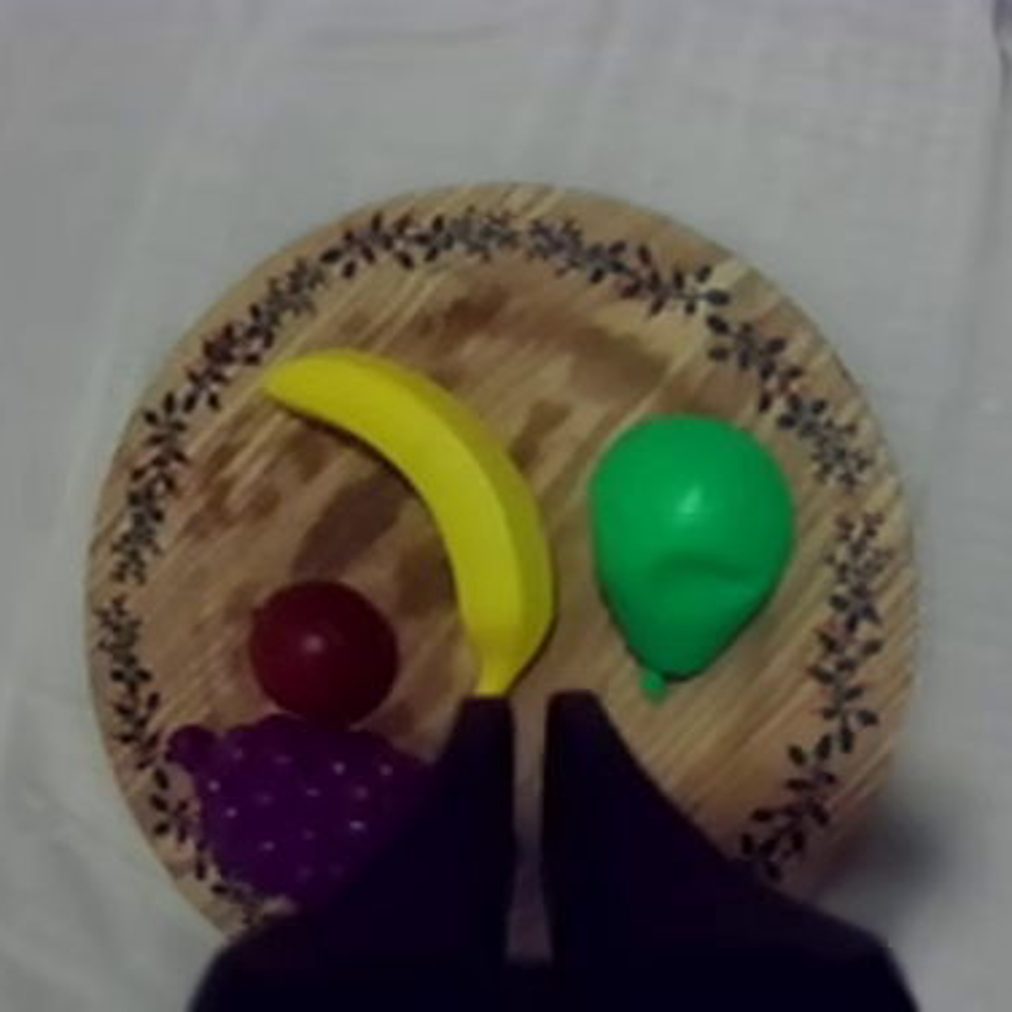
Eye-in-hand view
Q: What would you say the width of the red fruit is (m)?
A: 0.055 m
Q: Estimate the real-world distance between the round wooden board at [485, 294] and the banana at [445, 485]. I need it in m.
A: 0.087 m
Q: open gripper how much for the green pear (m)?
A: 0.068 m
